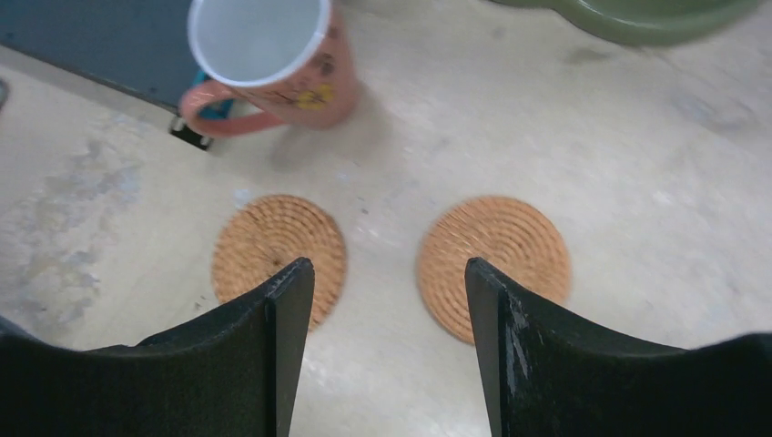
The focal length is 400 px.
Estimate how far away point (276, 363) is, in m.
0.092
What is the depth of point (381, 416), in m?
0.269
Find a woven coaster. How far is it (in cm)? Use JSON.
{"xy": [492, 228], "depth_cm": 26.7}
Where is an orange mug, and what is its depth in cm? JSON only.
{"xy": [269, 45], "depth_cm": 25.7}
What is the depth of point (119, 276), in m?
0.325
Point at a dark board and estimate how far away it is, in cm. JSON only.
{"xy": [114, 40], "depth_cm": 30.5}
